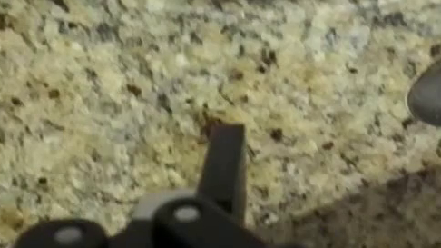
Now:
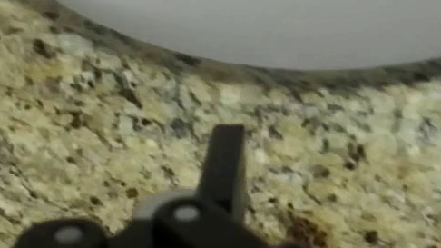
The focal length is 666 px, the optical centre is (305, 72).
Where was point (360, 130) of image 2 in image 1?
[273, 37]
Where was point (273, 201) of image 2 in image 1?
[190, 101]
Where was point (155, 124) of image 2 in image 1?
[81, 27]
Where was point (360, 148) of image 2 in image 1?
[272, 54]
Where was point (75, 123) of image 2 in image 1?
[0, 24]
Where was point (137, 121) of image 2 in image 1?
[63, 24]
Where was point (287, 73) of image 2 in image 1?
out of view
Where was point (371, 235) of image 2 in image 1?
[277, 133]
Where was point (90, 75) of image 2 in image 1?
out of view
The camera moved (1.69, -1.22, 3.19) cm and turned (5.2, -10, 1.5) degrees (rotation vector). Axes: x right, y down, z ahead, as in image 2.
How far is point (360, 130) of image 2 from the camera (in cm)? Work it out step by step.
Match in image 1: (273, 37)
Lens distortion: small
Without the rotation = (273, 37) rotated by (-5.2, 10, -1.5) degrees = (390, 97)
Shift in y = 97 - 130 = -33 px
Pixels from centre = 97 - 72 = 25 px
Depth = (focal length * move down - pixels from centre * move ahead) / shift = (666 * (-1.22) - 25 * 3.19) / (-33) = (-812.52 - 79.75) / (-33) = -892.27 / (-33) = 27.0 cm
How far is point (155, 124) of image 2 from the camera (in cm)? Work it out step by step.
Match in image 1: (81, 27)
Lens distortion: small
Without the rotation = (81, 27) rotated by (-5.2, 10, -1.5) degrees = (204, 92)
Shift in x = 204 - 155 = 49 px
Pixels from centre = 204 - 305 = -101 px
Depth = (focal length * move right - pixels from centre * move ahead) / shift = (666 * 1.69 - (-101) * 3.19) / 49 = (1125.54 - (-322.19)) / 49 = 1447.73 / 49 = 29.5 cm
